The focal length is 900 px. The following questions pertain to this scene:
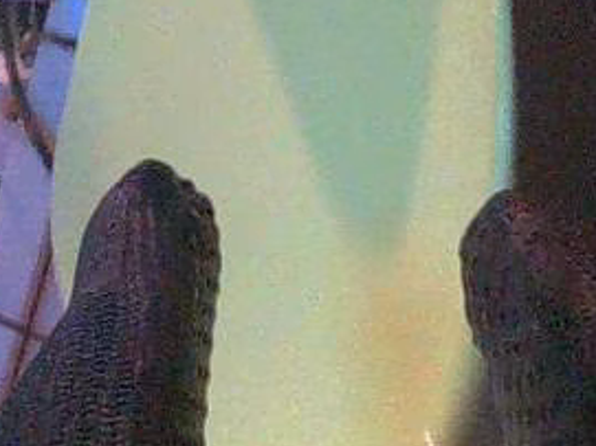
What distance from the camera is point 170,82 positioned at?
0.249 metres

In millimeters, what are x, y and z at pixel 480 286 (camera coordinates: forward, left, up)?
(94, -19, -7)

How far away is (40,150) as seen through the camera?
520 mm

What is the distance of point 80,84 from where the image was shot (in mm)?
291

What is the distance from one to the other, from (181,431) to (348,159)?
11.1 centimetres

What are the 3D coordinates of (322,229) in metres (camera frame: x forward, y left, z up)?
(0.182, -0.005, -0.002)

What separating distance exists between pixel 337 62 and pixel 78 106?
0.445 ft

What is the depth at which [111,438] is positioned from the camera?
0.213 ft

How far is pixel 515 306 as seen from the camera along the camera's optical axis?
0.085 metres

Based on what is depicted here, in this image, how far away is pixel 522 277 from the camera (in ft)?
0.280

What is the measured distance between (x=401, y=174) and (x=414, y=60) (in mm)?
20

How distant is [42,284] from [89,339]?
0.508m

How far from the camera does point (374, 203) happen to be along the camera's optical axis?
6.49 inches

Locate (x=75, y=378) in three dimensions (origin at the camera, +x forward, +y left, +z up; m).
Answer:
(0.069, 0.017, -0.012)

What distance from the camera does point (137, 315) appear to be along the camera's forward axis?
0.075m

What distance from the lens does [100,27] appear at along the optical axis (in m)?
0.284
